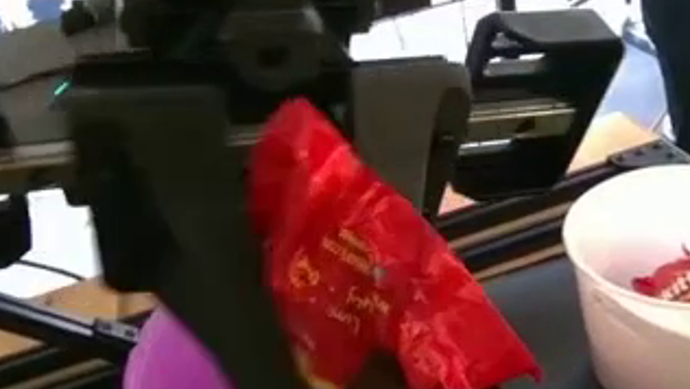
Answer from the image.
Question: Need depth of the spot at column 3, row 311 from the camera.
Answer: around 20.5 inches

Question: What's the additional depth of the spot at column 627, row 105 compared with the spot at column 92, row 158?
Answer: around 93.6 inches

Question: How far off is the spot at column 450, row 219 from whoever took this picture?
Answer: around 25.8 inches

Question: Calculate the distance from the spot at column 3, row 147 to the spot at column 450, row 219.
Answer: around 20.6 inches

